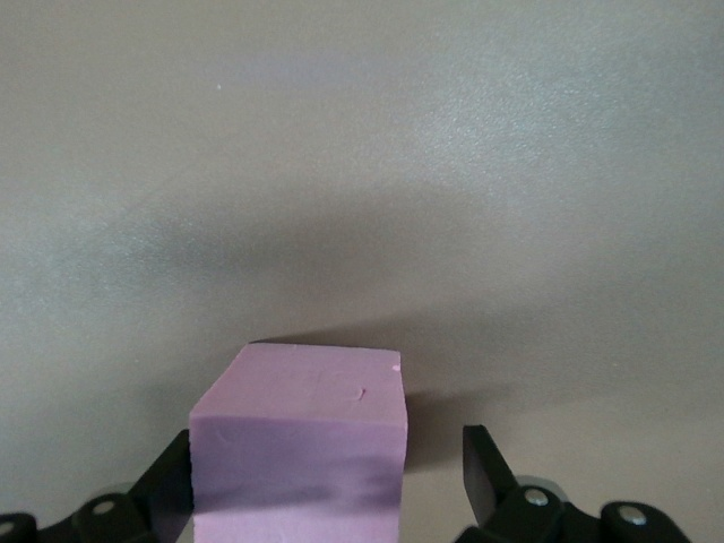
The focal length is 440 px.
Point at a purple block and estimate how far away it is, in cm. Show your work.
Position in the image: (300, 427)
Edge pixels: (191, 443), (405, 443)
Size in the image = 405 - 191 = 214 px
Real size ≈ 6.1 cm
Distance from the camera = focal length · real size / size in the image = 440 · 6.1 / 214 = 12.5 cm
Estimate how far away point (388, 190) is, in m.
0.17
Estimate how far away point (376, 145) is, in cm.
16.2
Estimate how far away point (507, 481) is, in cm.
11.4
